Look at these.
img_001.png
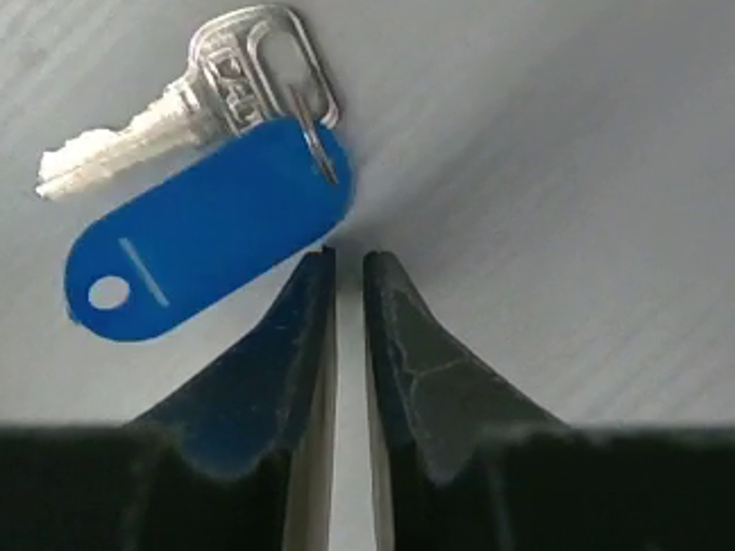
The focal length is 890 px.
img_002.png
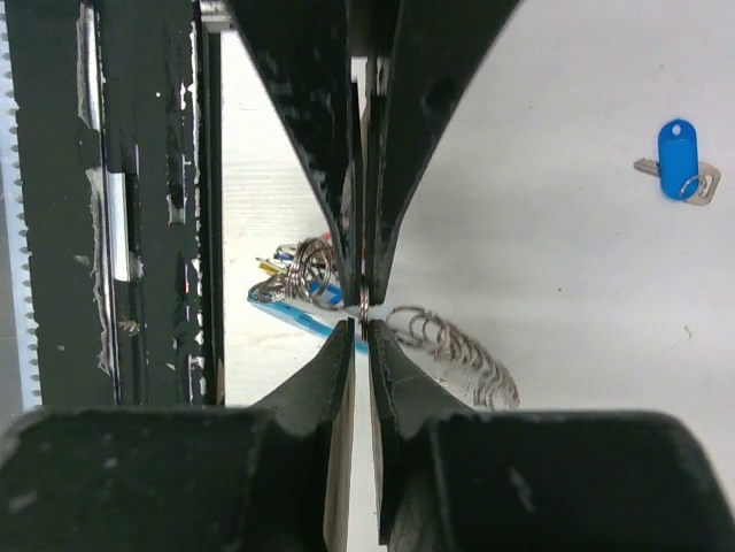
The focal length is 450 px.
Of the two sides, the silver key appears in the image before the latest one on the left.
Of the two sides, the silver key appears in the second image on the right.
